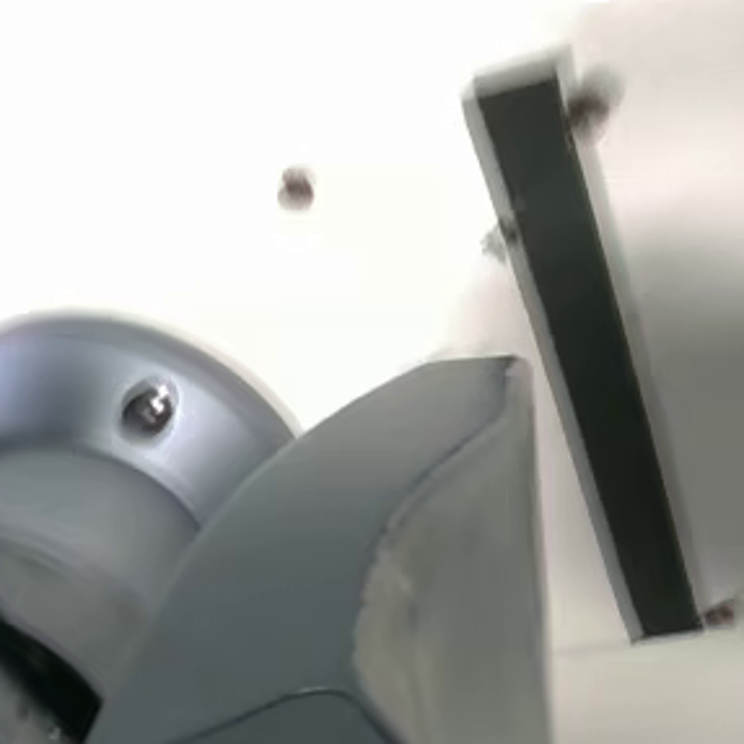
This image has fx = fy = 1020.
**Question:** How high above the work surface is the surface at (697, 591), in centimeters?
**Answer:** 0.0

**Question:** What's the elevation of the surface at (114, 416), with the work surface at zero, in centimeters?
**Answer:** 1.8

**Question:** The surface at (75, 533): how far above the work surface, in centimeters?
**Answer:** 4.7

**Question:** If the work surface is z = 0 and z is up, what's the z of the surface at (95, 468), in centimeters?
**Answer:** 2.8

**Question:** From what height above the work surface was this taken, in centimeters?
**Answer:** 20.8

